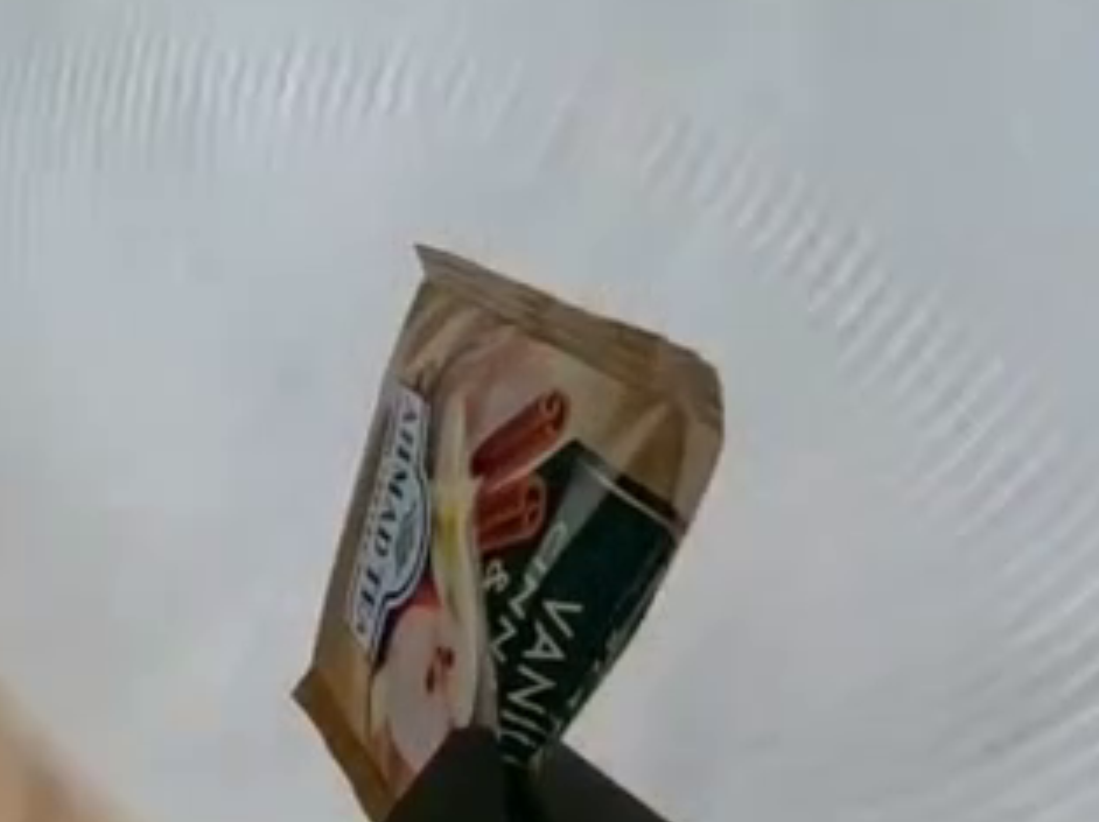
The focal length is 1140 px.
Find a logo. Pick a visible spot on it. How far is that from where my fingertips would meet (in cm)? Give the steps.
Where the fingertips would meet: at (518, 775), depth ≈ 10.9 cm
Logo: at (393, 536), depth ≈ 12.9 cm
Ahead = object depth - fingertip depth = 12.9 - 10.9 = 2.0 cm
Right of the fingertips ≈ -1.2 cm
Down from the fingertips ≈ -2.4 cm
Distance = sqrt(ahead^2 + right^2 + down^2) = sqrt(2.0^2 + (-1.2)^2 + (-2.4)^2) = 3.3 cm
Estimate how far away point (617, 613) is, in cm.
11.1
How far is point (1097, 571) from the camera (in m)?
0.190
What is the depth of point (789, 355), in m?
0.211
